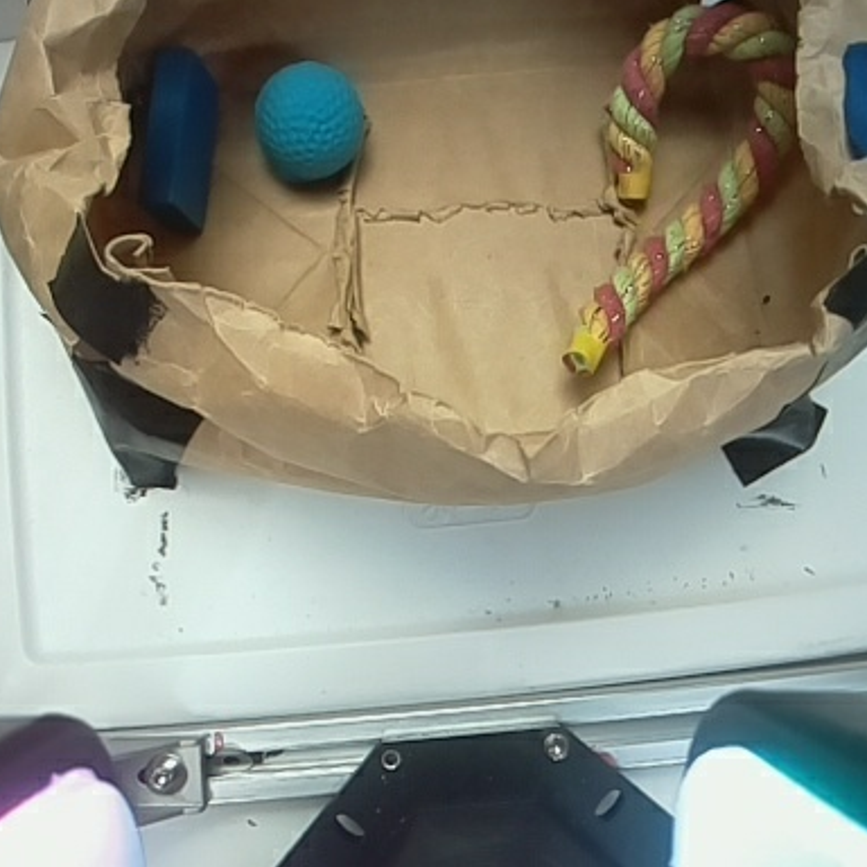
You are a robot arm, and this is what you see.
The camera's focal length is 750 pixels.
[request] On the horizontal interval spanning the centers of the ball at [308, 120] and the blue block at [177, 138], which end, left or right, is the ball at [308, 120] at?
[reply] Right
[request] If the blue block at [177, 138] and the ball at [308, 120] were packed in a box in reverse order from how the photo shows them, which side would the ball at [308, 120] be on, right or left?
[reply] Left
